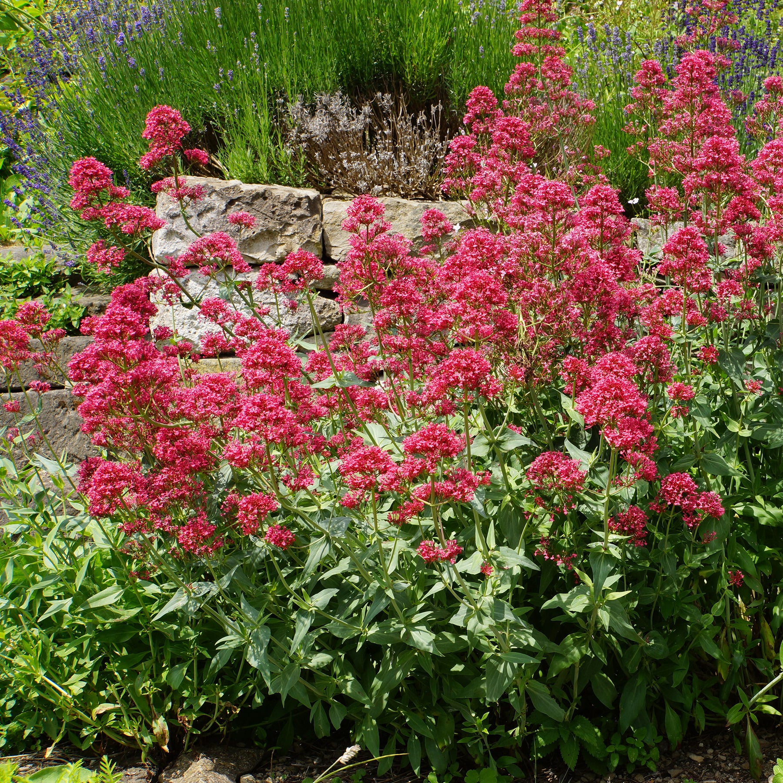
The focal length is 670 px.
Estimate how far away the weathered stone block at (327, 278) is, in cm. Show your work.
Opposite edges: (334, 264), (319, 289)
True span ≈ 27.4 cm
Apparent span = √((334 − 319)² + (289 − 264)²) = 29 px
Depth = focal length × true span ÷ apparent span = 670 × 27.4 ÷ 29 = 633.0 cm
